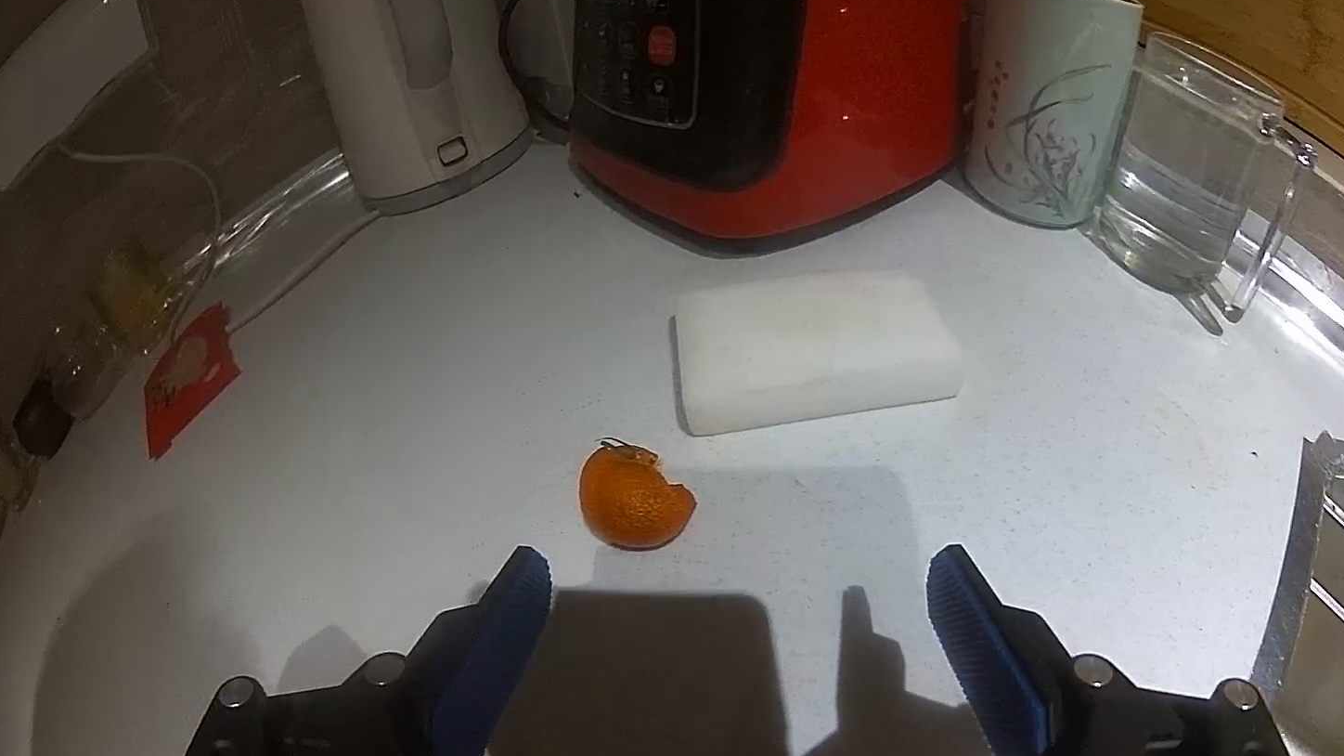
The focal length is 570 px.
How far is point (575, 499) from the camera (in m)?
0.188
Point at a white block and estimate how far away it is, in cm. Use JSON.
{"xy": [814, 359], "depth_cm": 19.7}
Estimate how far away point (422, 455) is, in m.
0.204
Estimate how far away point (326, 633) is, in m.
0.154
